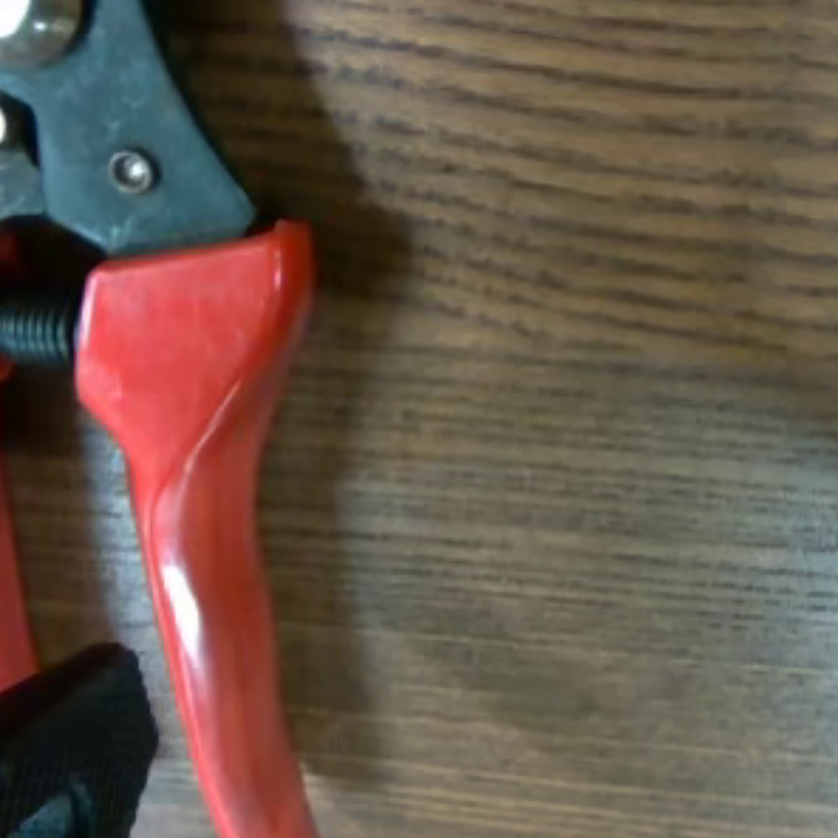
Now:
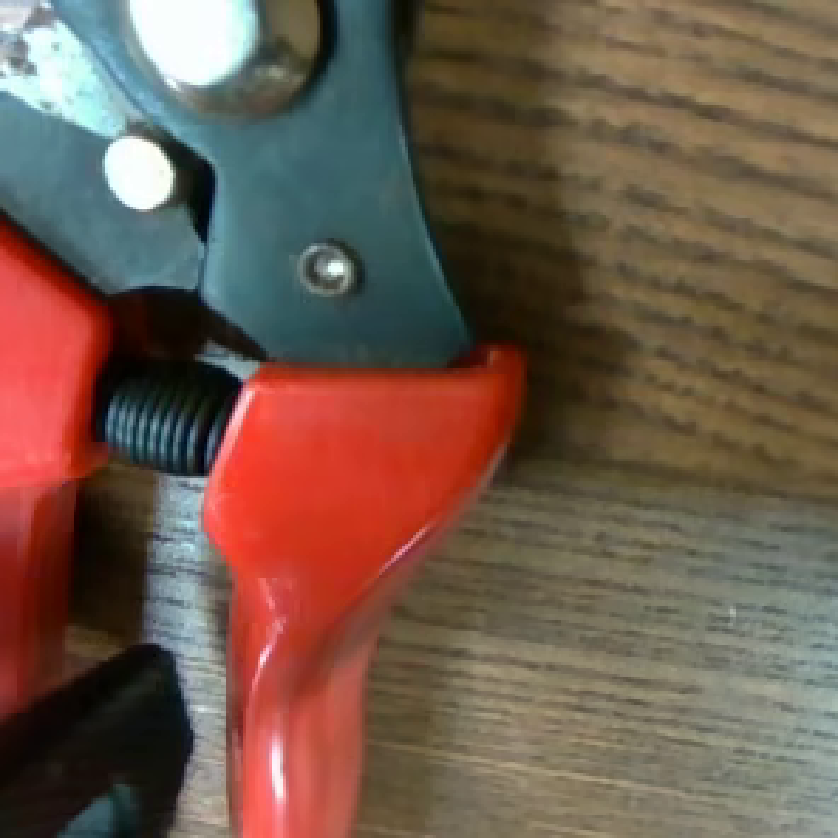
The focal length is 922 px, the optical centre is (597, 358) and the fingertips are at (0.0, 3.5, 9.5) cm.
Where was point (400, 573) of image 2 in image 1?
[242, 408]
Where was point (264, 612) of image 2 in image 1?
[139, 458]
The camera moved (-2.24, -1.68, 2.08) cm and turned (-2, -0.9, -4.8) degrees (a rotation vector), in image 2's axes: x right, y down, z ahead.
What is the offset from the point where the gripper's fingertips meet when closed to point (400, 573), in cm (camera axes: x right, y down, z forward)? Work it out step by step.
Match in image 1: (242, 408)
Lens distortion: small
Without the rotation = (242, 408) rotated by (2, 0.9, 4.8) degrees = (257, 347)
Disparity in y = 347 - 573 = -226 px
Pixels from centre = 347 - 358 = -11 px
Depth = (focal length * move down - pixels from centre * move ahead) / disparity = (922 * (-1.68) - (-11) * 2.08) / (-226) = (-1548.96 - (-22.88)) / (-226) = -1526.08 / (-226) = 6.8 cm
Right of the camera = (x - centre x) * depth / focal length = (400 - 597) * 6.8 / 922 = -1.5 cm
Down from the camera = (y - centre y) * depth / focal length = (573 - 358) * 6.8 / 922 = 1.6 cm
From the fingertips = (right, down, depth) - fingertips = (-1.5, 1.6, 6.8) - (0.0, 3.5, 9.5) = (-1.5, -1.9, -2.7) cm
Between the fingers? no
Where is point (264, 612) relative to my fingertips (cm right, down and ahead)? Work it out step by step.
Match in image 1: (139, 458)
Lens distortion: small
Without the rotation = (139, 458) rotated by (2, 0.9, 4.8) degrees = (153, 387)
Disparity in y = 387 - 612 = -225 px
Pixels from centre = 387 - 358 = 29 px
Depth = (focal length * move down - pixels from centre * move ahead) / disparity = (922 * (-1.68) - 29 * 2.08) / (-225) = (-1548.96 - 60.32) / (-225) = -1609.28 / (-225) = 7.2 cm
Right of the camera = (x - centre x) * depth / focal length = (264 - 597) * 7.2 / 922 = -2.6 cm
Down from the camera = (y - centre y) * depth / focal length = (612 - 358) * 7.2 / 922 = 2.0 cm
From the fingertips = (right, down, depth) - fingertips = (-2.6, 2.0, 7.2) - (0.0, 3.5, 9.5) = (-2.6, -1.5, -2.3) cm
Between the fingers? no
